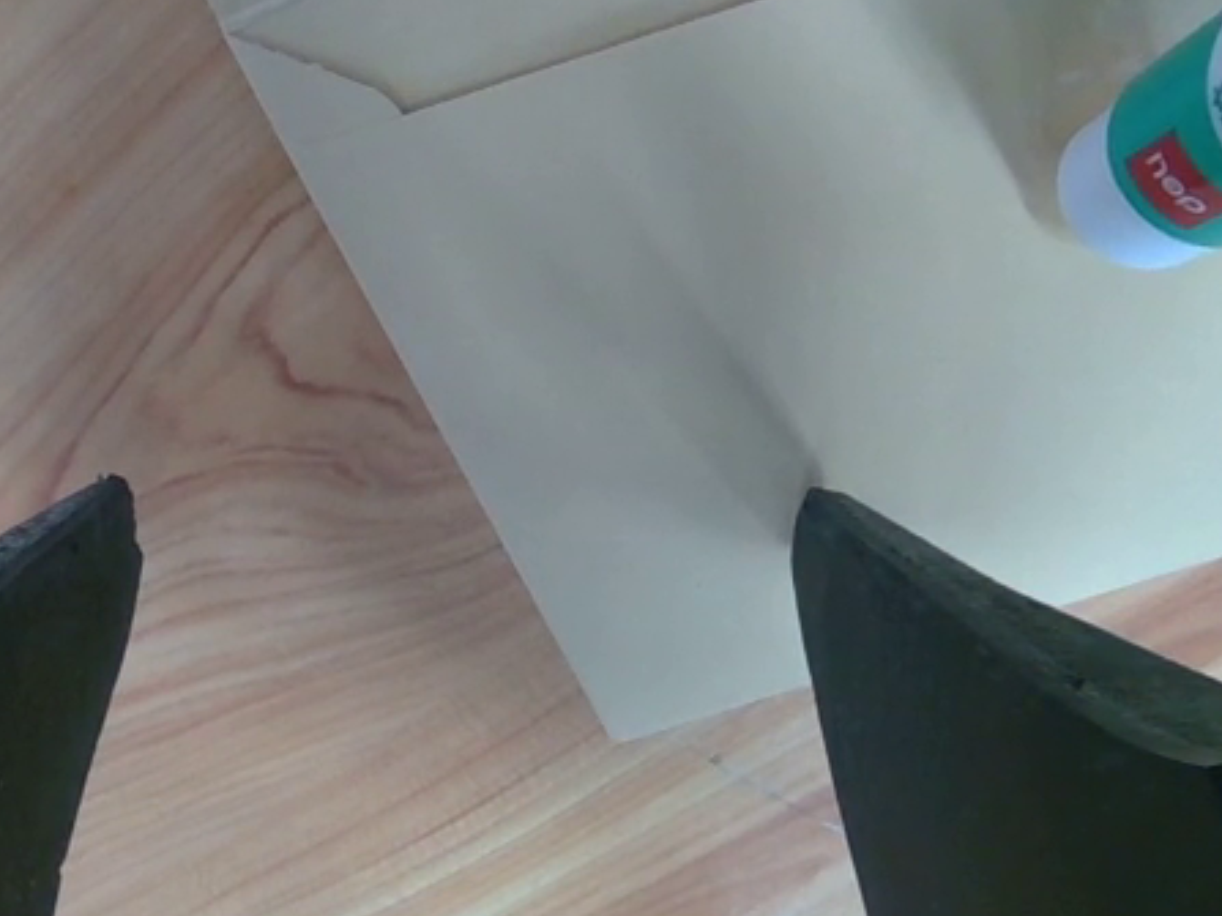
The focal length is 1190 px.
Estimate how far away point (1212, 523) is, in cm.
14.5
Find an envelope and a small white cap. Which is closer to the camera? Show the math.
Envelope: at (731, 283), depth ≈ 14.0 cm
Small white cap: at (1108, 222), depth ≈ 12.0 cm
Compare the depths: 12.0 < 14.0
Closer: small white cap
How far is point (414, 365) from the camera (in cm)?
14.9
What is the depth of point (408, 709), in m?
0.17
